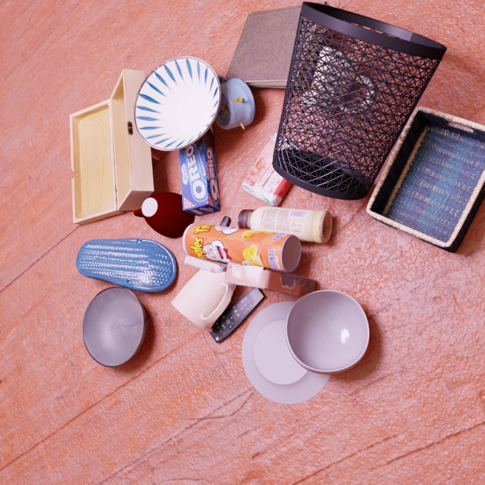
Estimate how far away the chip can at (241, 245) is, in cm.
106.6
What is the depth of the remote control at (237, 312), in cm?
110.6
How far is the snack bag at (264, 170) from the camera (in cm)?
110.1
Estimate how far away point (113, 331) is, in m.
1.163
